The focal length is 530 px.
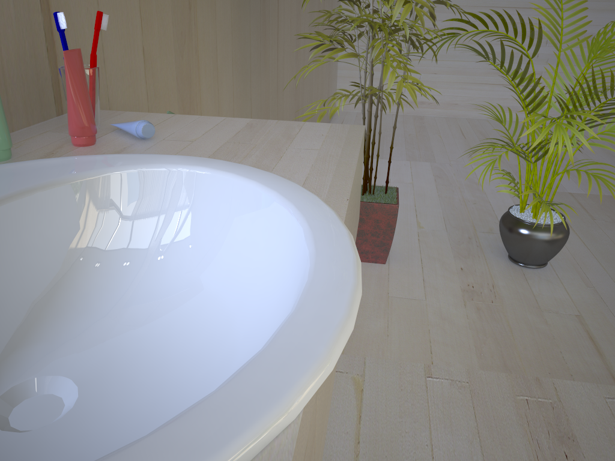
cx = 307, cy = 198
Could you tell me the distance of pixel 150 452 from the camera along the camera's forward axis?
0.24m

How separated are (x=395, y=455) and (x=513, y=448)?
0.93 ft

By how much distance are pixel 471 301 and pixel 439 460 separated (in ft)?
2.42

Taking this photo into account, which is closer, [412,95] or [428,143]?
[412,95]

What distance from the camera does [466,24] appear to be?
5.70 meters

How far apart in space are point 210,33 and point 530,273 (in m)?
1.47

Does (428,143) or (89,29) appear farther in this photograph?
(428,143)

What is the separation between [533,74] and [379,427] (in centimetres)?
124

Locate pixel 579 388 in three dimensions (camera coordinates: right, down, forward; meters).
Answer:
(0.74, 0.52, 1.45)

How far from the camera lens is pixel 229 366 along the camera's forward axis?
46 centimetres

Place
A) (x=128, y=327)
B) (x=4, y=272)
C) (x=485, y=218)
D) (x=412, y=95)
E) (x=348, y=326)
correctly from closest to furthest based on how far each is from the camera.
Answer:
(x=348, y=326) < (x=4, y=272) < (x=128, y=327) < (x=412, y=95) < (x=485, y=218)

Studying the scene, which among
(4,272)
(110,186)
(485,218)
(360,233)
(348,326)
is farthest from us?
(485,218)

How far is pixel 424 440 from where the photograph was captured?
1265 millimetres

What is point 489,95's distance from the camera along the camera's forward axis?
5918 mm

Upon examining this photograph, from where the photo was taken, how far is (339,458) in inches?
47.6

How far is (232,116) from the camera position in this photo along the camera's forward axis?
200cm

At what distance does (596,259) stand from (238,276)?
8.98 ft

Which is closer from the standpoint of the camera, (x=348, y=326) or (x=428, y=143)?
(x=348, y=326)

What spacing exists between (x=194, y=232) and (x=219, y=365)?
0.65ft

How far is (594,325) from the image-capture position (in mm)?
1737

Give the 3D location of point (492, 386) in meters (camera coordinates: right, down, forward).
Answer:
(0.50, 0.51, 1.45)

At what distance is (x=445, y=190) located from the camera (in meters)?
2.93

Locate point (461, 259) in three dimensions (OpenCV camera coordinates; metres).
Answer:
(0.63, 0.25, 2.16)
